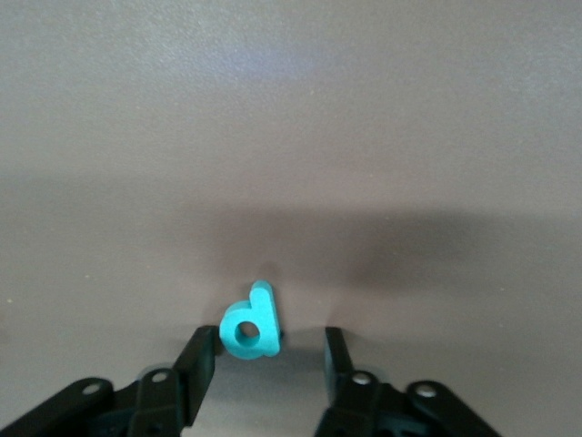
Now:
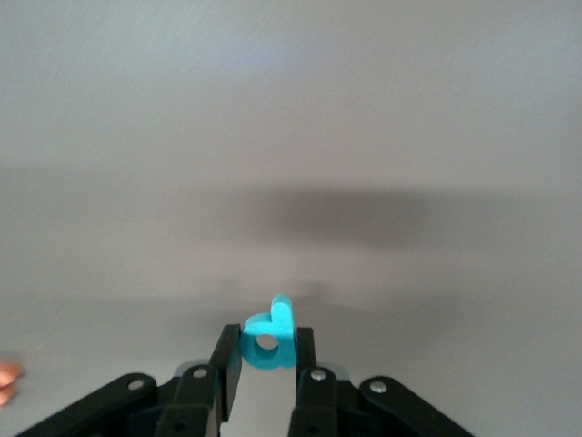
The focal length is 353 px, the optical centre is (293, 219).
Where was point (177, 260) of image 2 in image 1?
[195, 185]
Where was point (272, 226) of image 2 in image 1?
[327, 139]
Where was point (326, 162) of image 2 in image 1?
[407, 46]
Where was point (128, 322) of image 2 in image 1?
[127, 271]
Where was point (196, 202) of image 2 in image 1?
[225, 102]
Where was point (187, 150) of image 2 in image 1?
[217, 26]
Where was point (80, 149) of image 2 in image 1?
[75, 23]
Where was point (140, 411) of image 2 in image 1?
on the gripper
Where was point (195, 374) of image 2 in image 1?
on the gripper
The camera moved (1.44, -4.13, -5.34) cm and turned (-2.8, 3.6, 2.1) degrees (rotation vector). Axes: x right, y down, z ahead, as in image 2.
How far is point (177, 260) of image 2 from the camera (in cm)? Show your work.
In image 1: (195, 185)
Lens distortion: small
With the camera's turn undone = (195, 185) rotated by (2.8, -3.6, -2.1) degrees = (168, 171)
Parallax in y = 171 - 260 = -89 px
Pixels from centre = 171 - 219 = -48 px
Depth = (focal length × move down - pixels from centre × move ahead) / parallax = (353 × (-4.13) - (-48) × (-5.34)) / (-89) = (-1457.89 - 256.32) / (-89) = -1714.21 / (-89) = 19.3 cm
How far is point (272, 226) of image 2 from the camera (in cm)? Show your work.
In image 1: (327, 139)
Lens distortion: small
With the camera's turn undone = (327, 139) rotated by (2.8, -3.6, -2.1) degrees = (302, 120)
Parallax in y = 120 - 226 = -106 px
Pixels from centre = 120 - 219 = -99 px
Depth = (focal length × move down - pixels from centre × move ahead) / parallax = (353 × (-4.13) - (-99) × (-5.34)) / (-106) = (-1457.89 - 528.66) / (-106) = -1986.55 / (-106) = 18.7 cm
